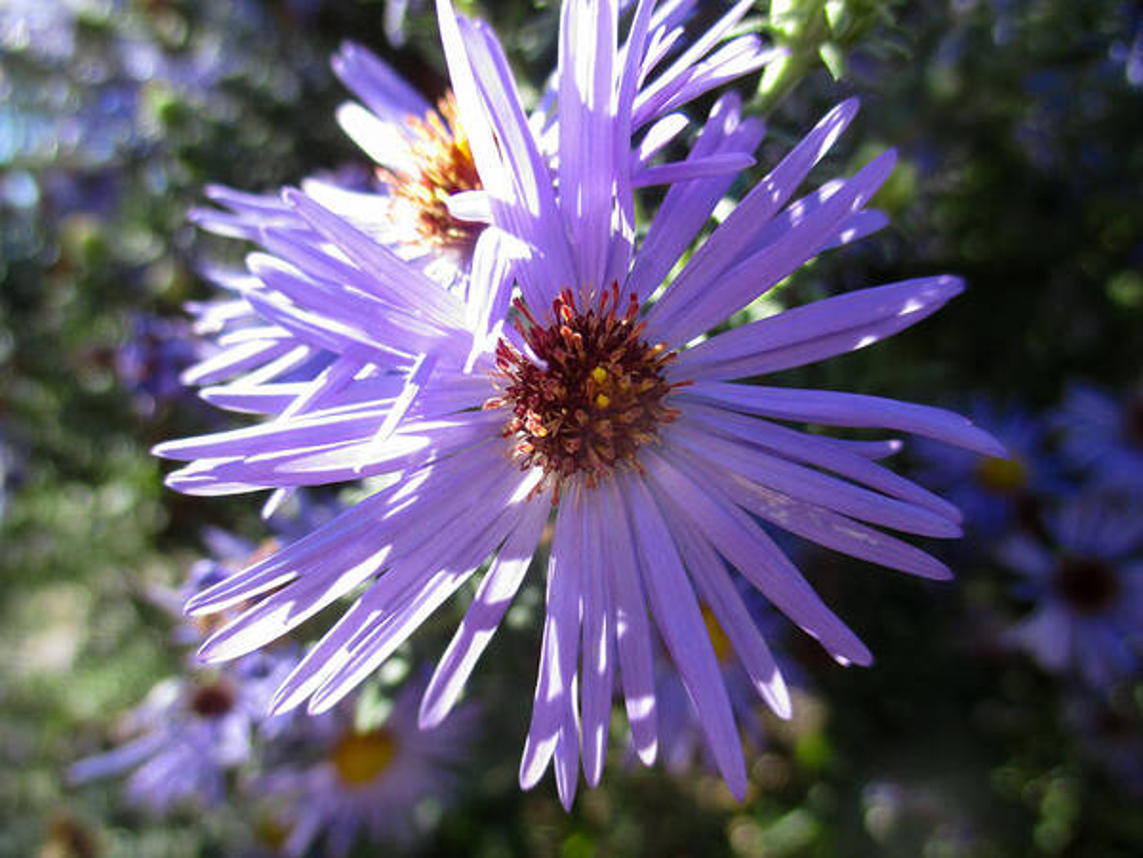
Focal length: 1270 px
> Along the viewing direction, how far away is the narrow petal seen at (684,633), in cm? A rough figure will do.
That's 5 centimetres.
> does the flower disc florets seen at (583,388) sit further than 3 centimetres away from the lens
yes
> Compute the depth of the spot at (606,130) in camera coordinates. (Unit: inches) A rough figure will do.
It's 2 inches away.
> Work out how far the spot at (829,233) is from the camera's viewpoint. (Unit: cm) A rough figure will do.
That's 5 centimetres.
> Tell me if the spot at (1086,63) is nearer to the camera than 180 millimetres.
yes
